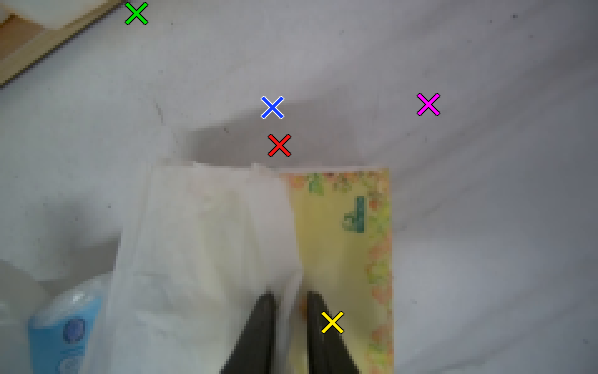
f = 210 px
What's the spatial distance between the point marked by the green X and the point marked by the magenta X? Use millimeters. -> approx. 204 mm
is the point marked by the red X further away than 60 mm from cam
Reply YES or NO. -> YES
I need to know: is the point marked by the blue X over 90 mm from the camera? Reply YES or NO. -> YES
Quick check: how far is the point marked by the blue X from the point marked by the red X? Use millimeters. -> approx. 24 mm
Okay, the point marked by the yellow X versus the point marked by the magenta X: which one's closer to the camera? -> the point marked by the yellow X
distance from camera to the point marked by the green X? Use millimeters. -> approx. 145 mm
